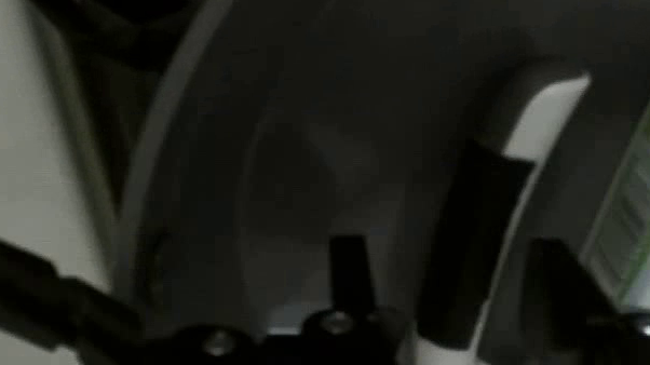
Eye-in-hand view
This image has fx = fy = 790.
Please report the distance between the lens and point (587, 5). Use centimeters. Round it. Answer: 18 centimeters
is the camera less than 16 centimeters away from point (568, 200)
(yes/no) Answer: No
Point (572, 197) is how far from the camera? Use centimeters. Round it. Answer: 20 centimeters
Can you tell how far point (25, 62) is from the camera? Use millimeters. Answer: 192 millimeters
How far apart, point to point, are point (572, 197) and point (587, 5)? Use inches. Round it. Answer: 2 inches
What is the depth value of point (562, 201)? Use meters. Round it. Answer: 0.20 meters
